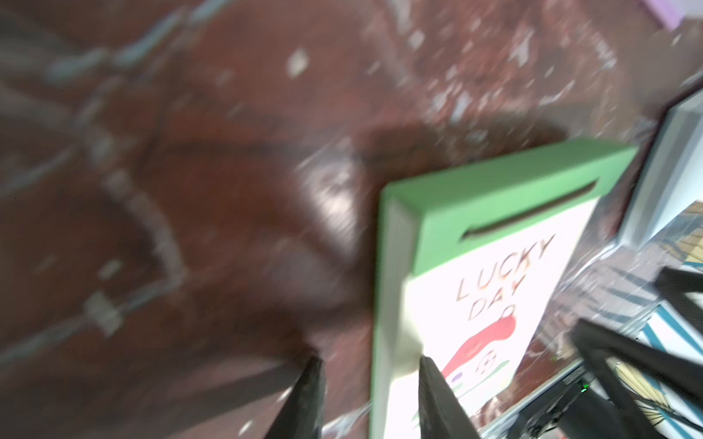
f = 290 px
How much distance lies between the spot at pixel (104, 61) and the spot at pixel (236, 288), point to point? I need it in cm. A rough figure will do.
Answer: 5cm
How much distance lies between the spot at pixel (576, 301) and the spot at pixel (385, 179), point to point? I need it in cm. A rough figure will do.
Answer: 23cm
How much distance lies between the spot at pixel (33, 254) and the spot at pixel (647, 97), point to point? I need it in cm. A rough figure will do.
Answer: 20cm
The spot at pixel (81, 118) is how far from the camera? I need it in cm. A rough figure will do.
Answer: 4cm
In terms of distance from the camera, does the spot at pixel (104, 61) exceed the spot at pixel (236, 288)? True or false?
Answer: false
